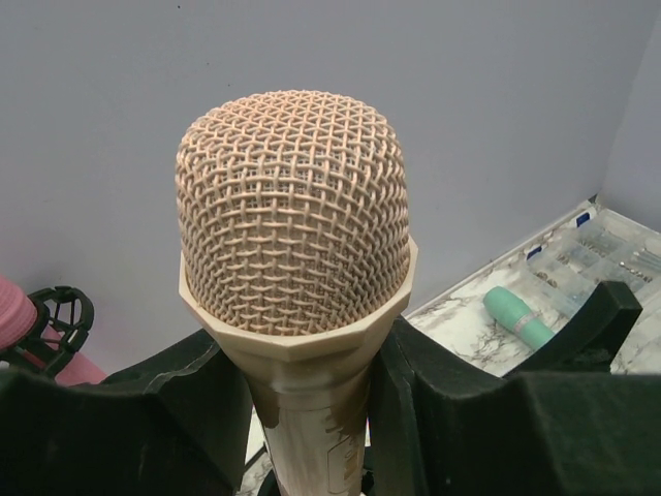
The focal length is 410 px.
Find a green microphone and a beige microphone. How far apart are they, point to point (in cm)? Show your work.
Green microphone: at (506, 307), depth ≈ 56.2 cm
Beige microphone: at (300, 252), depth ≈ 6.5 cm
Gap across the image ≈ 25.9 cm
Depth gap = 56.2 - 6.5 = 49.7 cm
Distance = √(gap across the image² + depth gap²) = √(25.9² + 49.7²) = 56.0 cm
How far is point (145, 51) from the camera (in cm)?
28.8
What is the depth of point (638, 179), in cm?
68.1
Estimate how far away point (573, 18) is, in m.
0.482
